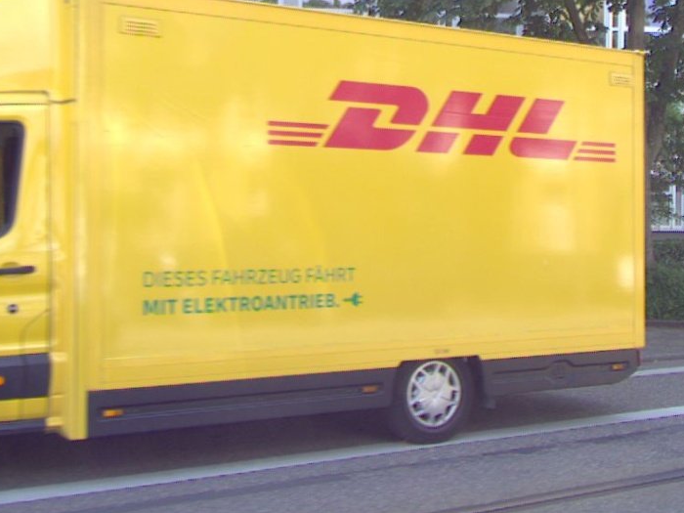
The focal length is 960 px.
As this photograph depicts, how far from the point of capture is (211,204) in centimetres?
583

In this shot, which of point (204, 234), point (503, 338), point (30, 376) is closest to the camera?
point (30, 376)

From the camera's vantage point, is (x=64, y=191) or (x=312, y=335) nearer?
(x=64, y=191)

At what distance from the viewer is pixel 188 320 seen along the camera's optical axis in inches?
225

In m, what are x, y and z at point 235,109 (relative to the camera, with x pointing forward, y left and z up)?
(5.89, 0.66, 0.87)

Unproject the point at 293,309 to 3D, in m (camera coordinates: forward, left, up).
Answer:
(6.14, 0.31, -0.32)

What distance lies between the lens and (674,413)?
7.71m

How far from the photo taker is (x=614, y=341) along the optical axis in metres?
7.57

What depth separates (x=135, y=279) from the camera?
5.59 meters

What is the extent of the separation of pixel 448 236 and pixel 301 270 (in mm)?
1195

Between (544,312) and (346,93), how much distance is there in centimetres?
224

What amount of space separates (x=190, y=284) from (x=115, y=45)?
1412 mm

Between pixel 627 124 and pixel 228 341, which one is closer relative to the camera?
pixel 228 341

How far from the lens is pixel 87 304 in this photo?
17.9ft

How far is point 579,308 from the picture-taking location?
7.38 metres

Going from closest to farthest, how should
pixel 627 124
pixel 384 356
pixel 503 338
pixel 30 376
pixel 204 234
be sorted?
1. pixel 30 376
2. pixel 204 234
3. pixel 384 356
4. pixel 503 338
5. pixel 627 124

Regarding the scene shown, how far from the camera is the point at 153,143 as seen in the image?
18.4ft

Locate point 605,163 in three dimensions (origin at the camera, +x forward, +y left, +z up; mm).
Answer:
(7465, -2029, 690)

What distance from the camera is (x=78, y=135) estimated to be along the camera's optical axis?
17.6ft

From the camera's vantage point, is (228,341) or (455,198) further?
(455,198)

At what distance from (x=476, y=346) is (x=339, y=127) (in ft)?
5.98

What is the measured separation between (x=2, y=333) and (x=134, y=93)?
1498 mm

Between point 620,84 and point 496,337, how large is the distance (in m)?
2.22
